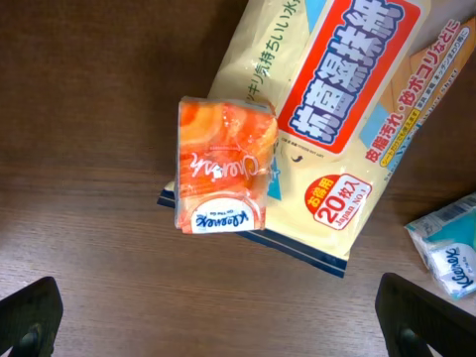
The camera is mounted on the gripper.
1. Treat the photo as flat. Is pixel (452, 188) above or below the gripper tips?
Above.
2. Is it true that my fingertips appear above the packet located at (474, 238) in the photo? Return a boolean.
False.
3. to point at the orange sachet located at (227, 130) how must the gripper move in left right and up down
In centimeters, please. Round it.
Right by 0 cm, up by 2 cm.
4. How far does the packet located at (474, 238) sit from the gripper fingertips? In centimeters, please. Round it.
19 cm.
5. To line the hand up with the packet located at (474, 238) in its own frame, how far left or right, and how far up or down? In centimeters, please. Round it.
Right by 16 cm, down by 5 cm.
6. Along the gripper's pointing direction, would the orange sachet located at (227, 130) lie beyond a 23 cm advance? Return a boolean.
False
